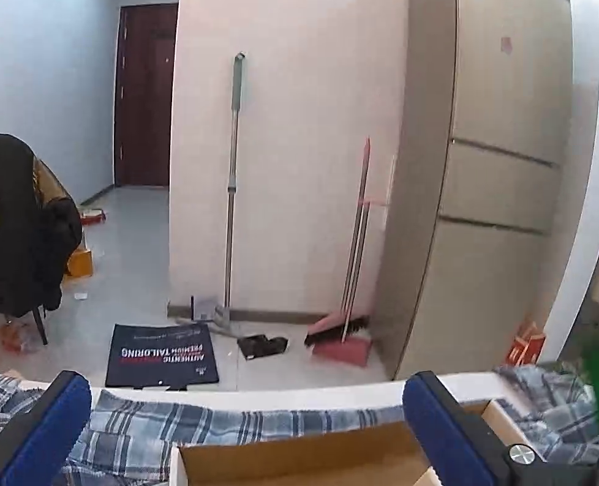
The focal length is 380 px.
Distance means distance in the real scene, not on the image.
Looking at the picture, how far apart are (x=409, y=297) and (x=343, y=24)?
43.61 inches

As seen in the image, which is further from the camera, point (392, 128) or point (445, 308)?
point (392, 128)

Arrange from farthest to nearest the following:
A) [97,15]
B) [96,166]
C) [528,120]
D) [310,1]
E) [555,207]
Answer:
[96,166] > [97,15] > [310,1] > [555,207] > [528,120]

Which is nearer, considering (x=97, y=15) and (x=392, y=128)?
(x=392, y=128)

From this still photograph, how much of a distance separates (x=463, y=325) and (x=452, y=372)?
22.6 centimetres

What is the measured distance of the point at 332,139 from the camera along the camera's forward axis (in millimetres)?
1504

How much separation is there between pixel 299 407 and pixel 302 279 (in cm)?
139.4

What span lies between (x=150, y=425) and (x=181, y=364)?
1.23 m

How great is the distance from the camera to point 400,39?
1.39 meters

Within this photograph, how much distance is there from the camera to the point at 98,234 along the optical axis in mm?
2558

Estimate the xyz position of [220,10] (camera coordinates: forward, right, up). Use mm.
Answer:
(1290, -286, 950)

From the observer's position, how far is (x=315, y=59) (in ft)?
4.58

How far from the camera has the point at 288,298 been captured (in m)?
1.72

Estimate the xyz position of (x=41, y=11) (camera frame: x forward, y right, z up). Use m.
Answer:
(1.862, -1.779, 1.749)

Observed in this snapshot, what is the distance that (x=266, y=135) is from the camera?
1.48 meters

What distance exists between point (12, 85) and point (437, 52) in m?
2.42

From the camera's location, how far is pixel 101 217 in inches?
112.93

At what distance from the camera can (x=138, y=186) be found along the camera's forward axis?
4010 mm

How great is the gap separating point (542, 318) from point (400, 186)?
3.031 feet

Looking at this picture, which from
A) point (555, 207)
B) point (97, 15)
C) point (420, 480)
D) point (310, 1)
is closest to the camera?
point (420, 480)

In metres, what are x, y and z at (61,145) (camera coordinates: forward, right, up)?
(2.611, -1.948, 0.855)

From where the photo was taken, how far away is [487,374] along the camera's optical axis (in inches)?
14.70

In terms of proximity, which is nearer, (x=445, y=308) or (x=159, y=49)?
(x=445, y=308)
